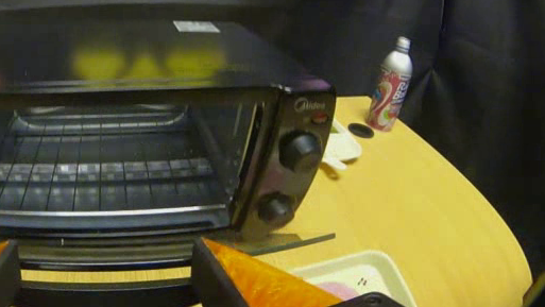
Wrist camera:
sensor-to-black electric oven at [116, 80] distance	7.2 inches.
sensor-to-point at [293, 34] distance	27.1 inches.
sensor-to-point at [293, 61] distance	10.8 inches.
